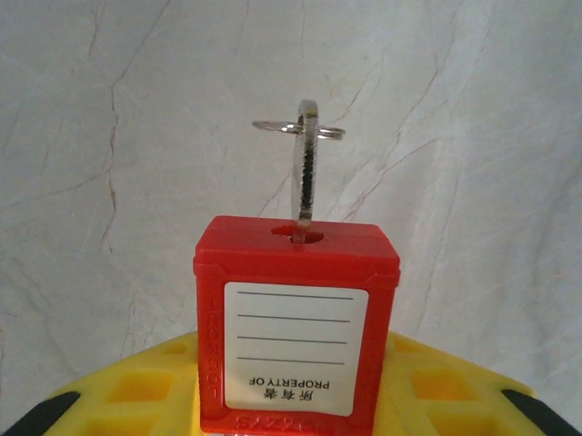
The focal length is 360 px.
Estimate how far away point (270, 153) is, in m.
0.154
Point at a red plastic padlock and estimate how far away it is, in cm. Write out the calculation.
Location: (296, 336)
Edge pixels: (194, 268), (398, 268)
Size in pixels = 398 - 194 = 204 px
Physical size ≈ 3.8 cm
Distance = focal length × physical size / size in pixels = 360 × 3.8 / 204 = 6.7 cm
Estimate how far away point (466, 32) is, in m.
0.158
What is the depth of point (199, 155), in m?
0.152
